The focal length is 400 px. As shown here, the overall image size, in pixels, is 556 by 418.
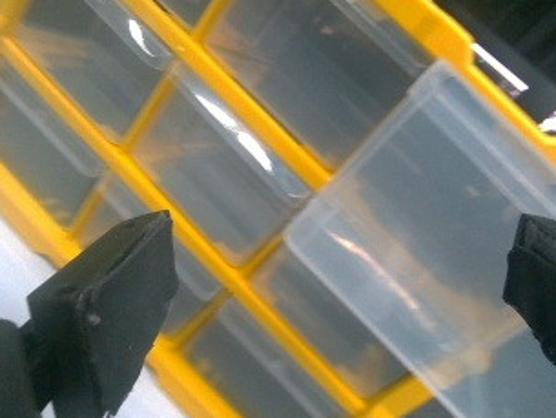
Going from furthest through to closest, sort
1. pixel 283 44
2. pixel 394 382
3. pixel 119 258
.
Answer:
1. pixel 394 382
2. pixel 283 44
3. pixel 119 258

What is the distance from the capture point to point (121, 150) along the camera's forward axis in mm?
282

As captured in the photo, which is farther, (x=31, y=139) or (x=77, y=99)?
(x=31, y=139)

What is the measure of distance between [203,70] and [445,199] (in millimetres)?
158

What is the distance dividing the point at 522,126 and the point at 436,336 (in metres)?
0.111

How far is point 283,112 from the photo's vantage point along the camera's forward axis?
9.27 inches

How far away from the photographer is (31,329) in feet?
0.211

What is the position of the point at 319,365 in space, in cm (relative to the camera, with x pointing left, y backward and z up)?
(-2.8, -26.2, -10.5)

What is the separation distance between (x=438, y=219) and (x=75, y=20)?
0.867 feet

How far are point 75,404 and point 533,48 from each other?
2.221 m

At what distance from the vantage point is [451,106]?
17.3cm

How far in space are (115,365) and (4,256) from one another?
29.8cm

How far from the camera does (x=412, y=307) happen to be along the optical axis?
0.202 metres

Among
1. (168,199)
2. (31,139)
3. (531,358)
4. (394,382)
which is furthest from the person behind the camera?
(31,139)

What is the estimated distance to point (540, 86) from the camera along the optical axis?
1.797 metres

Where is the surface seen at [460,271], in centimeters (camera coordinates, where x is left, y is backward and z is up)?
(-9.1, -19.2, -3.1)

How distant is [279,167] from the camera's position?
0.235 m

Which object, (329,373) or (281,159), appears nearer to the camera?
(281,159)

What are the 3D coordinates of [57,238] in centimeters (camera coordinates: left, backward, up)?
(17.3, -32.1, -2.3)

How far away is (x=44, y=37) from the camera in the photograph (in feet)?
0.934

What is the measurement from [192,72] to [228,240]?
109 mm

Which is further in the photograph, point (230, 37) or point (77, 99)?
point (77, 99)

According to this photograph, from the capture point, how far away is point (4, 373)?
0.179ft
